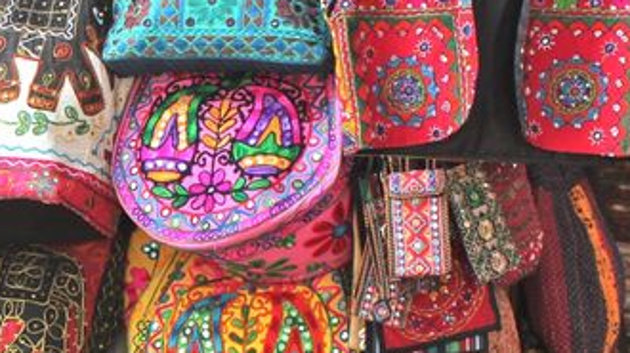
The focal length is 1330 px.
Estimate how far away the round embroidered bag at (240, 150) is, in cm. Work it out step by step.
Opposite edges: (112, 158), (342, 158)
Real span ~ 36.8 cm
Span in the image = 342 - 112 = 230 px
Distance = focal length * real span / span in the image = 1330 * 36.8 / 230 = 212.8 cm
